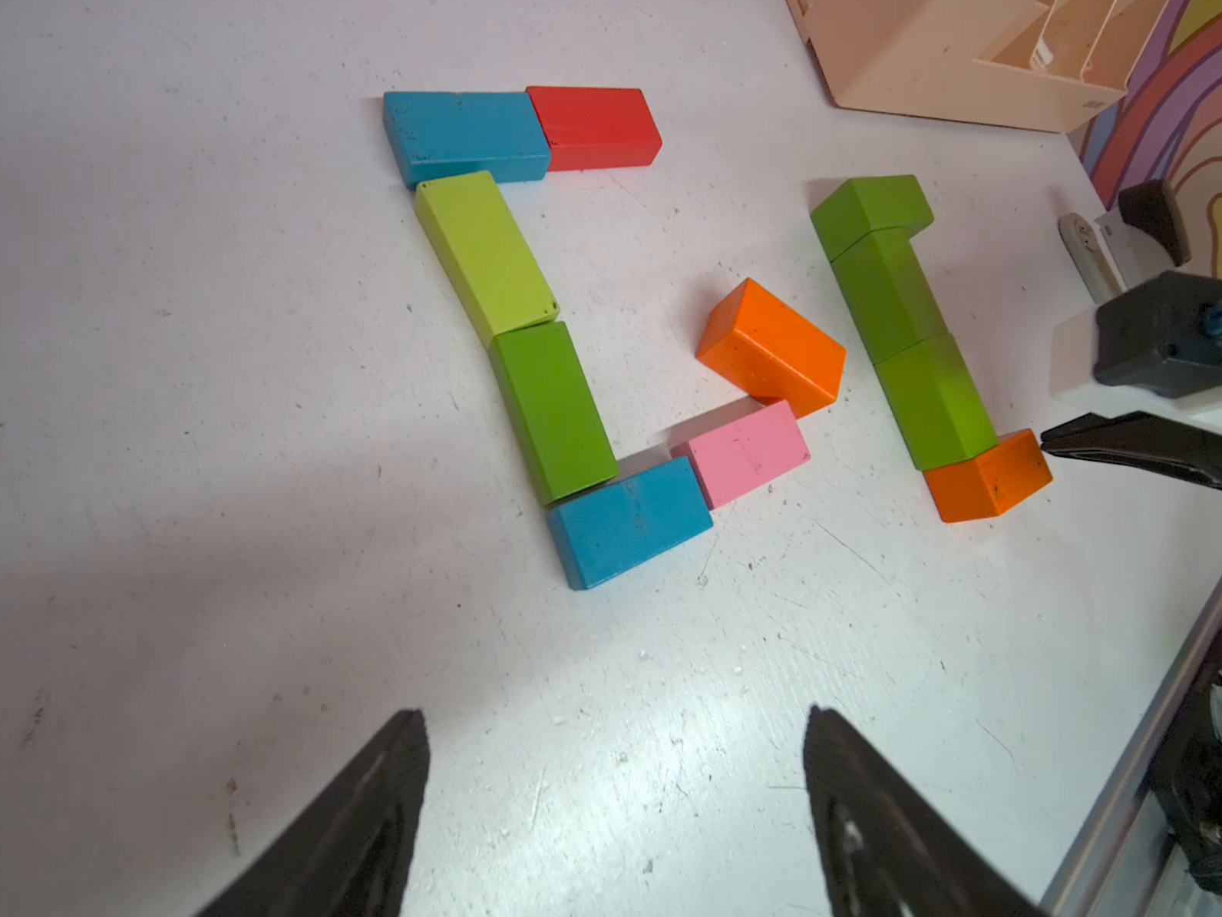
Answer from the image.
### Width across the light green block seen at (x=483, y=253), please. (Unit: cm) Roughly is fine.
Approximately 3 centimetres.

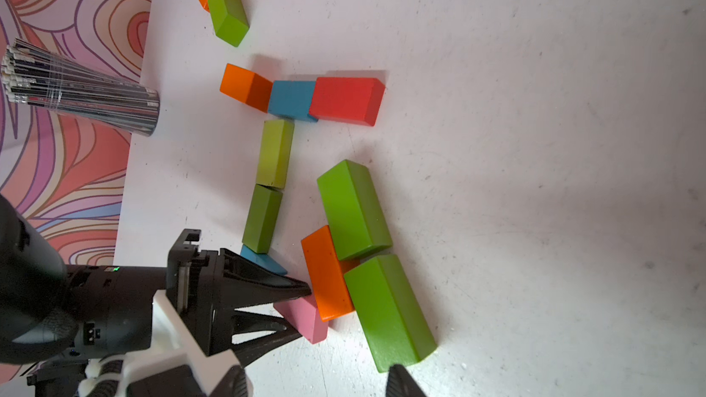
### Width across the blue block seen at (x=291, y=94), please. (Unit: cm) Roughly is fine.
Approximately 3 centimetres.

